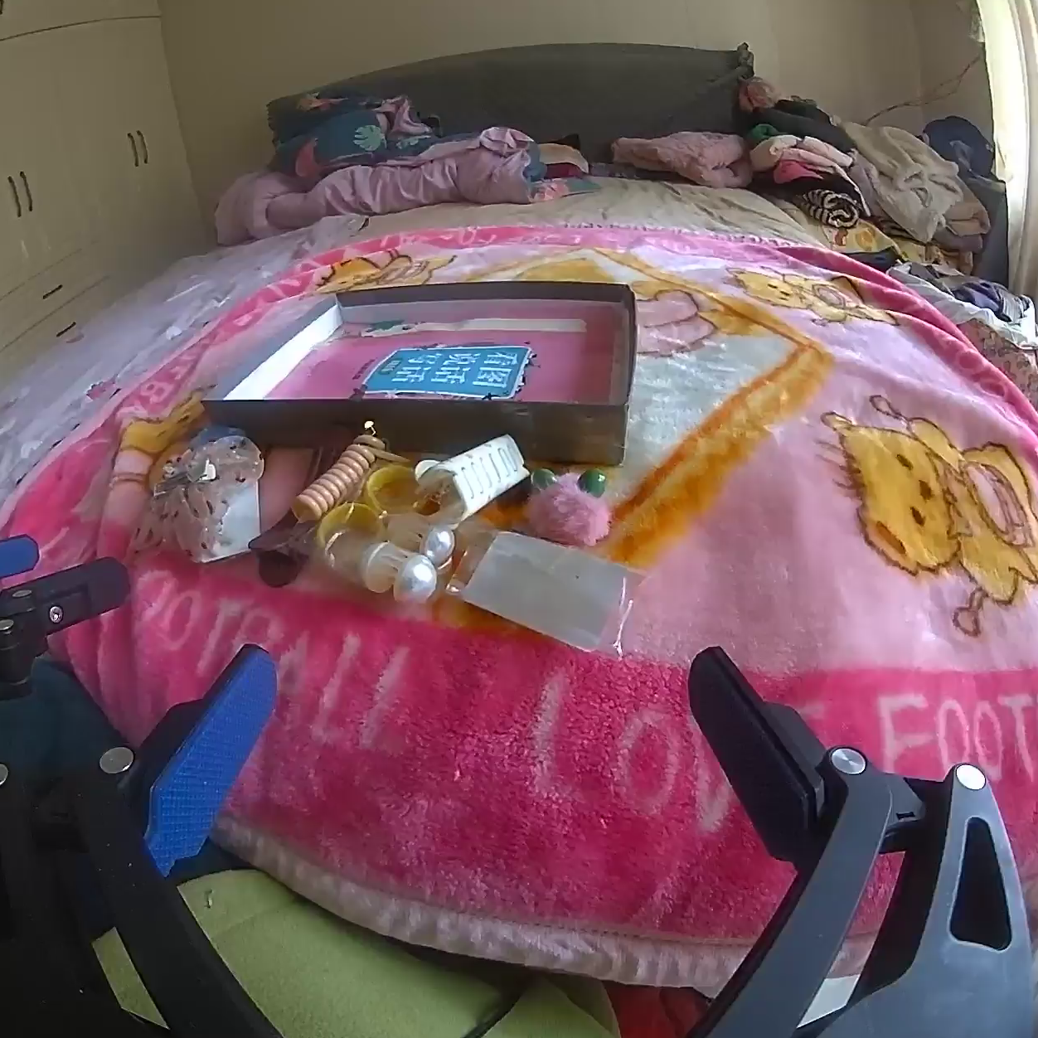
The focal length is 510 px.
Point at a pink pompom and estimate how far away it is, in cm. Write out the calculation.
Location: (563, 514)
Edge pixels: (542, 490), (595, 544)
Size in the image = sqrt((595 - 542)**2 + (544 - 490)**2) = 76 px
Actual size ~ 3.6 cm
Depth = focal length * actual size / size in the image = 510 * 3.6 / 76 = 24.2 cm
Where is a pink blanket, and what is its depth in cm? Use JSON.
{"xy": [840, 499], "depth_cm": 23.8}
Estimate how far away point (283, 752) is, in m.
0.198
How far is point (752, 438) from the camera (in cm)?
28.1
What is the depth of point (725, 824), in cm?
14.9
